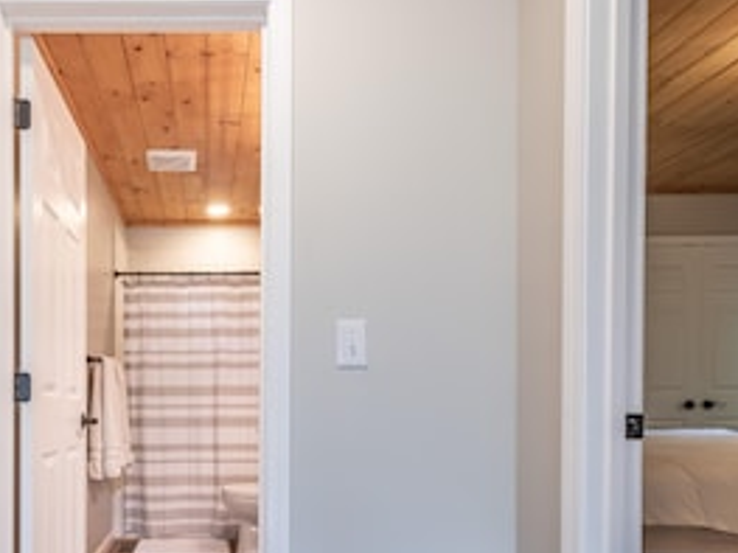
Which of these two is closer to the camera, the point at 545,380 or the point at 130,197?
the point at 545,380

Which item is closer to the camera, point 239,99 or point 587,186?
point 587,186

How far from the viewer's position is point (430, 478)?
187cm

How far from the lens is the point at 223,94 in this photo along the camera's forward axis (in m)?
3.01

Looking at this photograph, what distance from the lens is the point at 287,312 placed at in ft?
6.06

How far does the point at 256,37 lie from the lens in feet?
8.41

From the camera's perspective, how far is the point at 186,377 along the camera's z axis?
15.1 ft

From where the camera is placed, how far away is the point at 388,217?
1.92m

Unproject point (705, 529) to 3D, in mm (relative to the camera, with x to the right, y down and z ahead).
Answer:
(809, 638, 2074)

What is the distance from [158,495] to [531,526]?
10.4ft

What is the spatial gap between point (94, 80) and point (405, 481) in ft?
6.11

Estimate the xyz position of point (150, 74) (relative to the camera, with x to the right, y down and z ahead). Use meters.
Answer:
(-0.79, -0.71, 2.76)

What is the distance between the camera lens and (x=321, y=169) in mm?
1904

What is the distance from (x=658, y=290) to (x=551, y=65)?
12.9 feet

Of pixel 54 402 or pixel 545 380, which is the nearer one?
pixel 545 380

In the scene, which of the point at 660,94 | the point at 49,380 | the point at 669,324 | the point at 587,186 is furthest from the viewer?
the point at 669,324

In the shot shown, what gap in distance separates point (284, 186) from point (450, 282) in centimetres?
46

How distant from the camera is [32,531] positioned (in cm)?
185

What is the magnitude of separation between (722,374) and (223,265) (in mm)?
3256

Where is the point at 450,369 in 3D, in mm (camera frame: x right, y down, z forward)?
(178, 228, 1915)

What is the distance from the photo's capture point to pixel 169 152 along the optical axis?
3.63 m

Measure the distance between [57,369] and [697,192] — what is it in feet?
14.8

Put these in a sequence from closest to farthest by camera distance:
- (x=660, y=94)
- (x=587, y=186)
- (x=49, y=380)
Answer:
(x=587, y=186) < (x=49, y=380) < (x=660, y=94)
